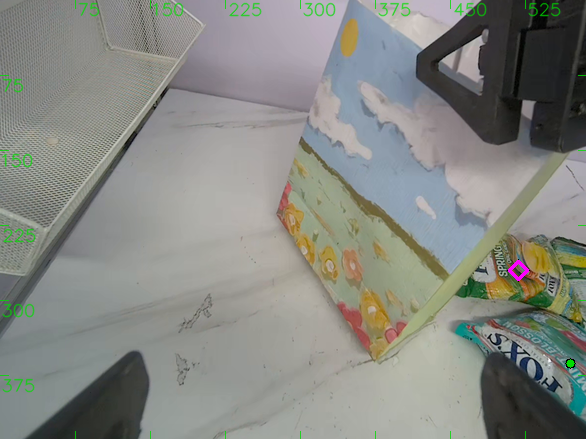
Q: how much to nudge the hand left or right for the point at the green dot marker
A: Right 25.4 centimeters
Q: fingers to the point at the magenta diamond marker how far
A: 43.6 centimeters
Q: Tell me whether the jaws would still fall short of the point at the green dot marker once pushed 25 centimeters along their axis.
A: No
